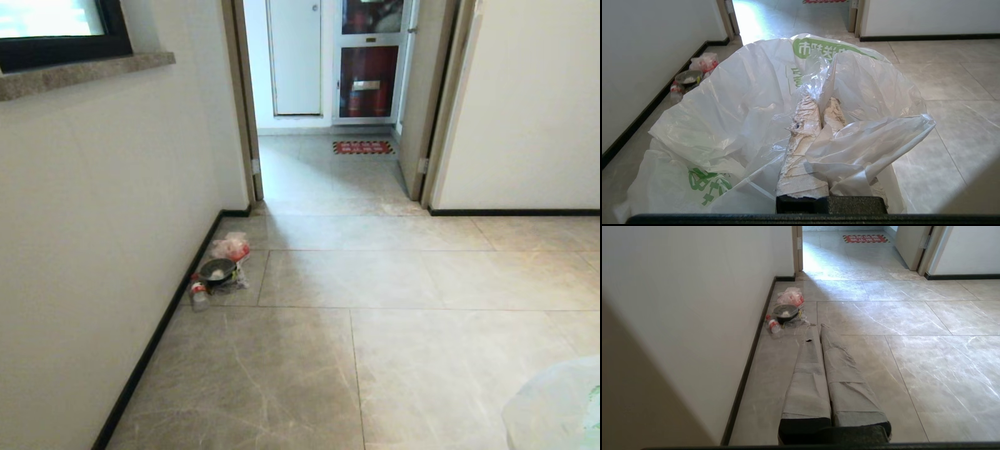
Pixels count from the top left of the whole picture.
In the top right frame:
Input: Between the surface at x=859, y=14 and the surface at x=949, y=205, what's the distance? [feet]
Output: About 4.9 ft.
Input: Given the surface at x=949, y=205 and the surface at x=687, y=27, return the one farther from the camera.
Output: The surface at x=687, y=27.
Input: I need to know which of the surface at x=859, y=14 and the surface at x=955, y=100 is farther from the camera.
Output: The surface at x=859, y=14.
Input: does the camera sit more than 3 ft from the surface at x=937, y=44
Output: Yes.
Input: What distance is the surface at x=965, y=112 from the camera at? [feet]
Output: About 3.5 ft.
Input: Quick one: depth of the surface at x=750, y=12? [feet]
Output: About 8.3 ft.
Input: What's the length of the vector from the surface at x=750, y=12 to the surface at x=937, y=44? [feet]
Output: About 6.9 ft.
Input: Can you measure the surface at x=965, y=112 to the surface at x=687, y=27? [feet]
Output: About 6.4 ft.
